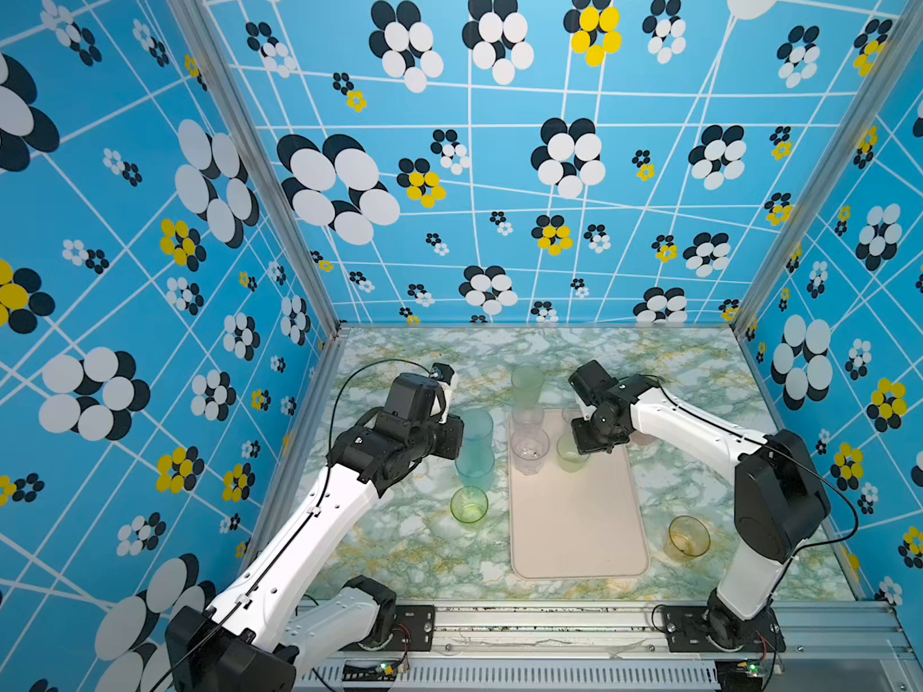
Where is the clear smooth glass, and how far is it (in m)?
(529, 445), 0.957 m
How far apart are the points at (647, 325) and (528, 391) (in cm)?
48.8
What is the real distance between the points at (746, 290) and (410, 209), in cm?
92.0
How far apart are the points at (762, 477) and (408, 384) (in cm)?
43.4
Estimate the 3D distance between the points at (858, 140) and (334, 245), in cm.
115.5
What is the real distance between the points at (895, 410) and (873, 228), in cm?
34.5
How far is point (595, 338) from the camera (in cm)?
120.3
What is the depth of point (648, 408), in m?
0.612
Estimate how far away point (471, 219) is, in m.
1.020
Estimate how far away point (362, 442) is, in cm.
52.2
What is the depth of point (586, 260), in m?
1.110
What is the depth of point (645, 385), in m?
0.654
